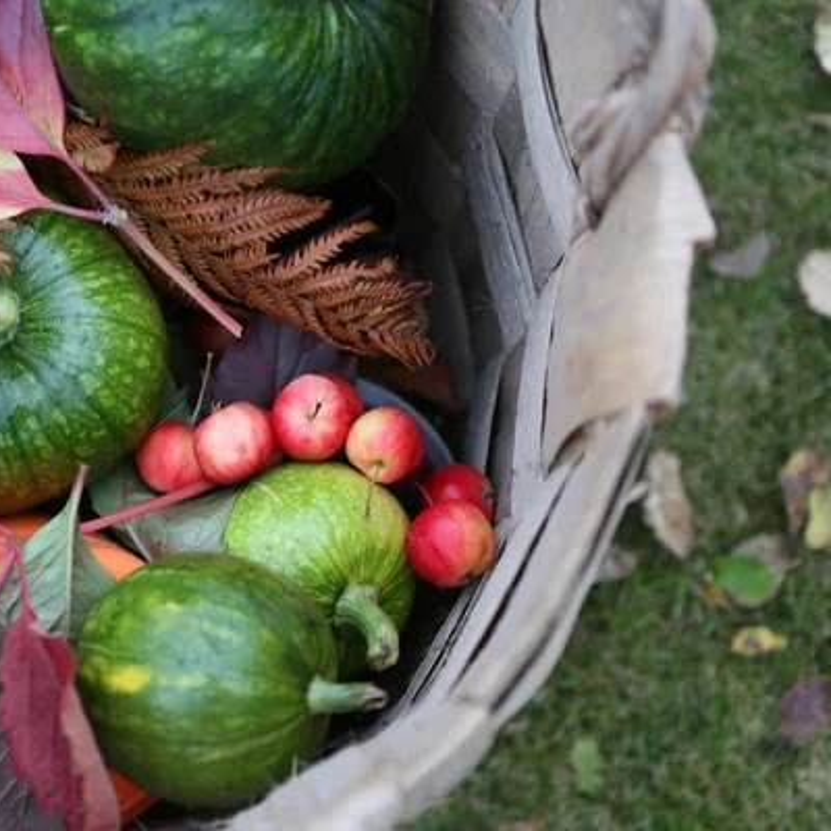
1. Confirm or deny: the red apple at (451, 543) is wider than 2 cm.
yes
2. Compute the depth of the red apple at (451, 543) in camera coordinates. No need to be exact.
about 61 cm
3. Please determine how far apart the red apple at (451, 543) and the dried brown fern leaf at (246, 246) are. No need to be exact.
about 14 cm
